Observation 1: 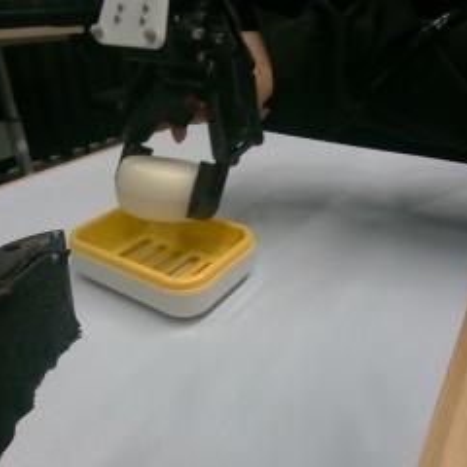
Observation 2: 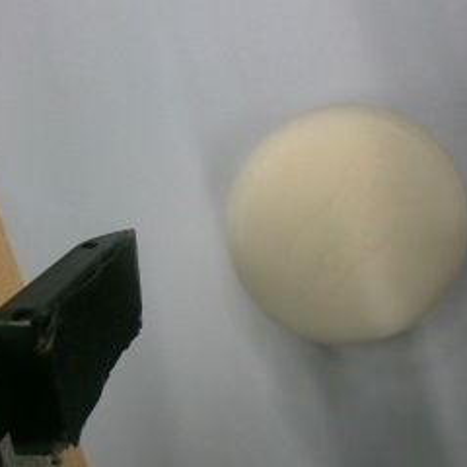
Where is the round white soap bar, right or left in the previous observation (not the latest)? left
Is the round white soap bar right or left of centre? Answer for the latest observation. right
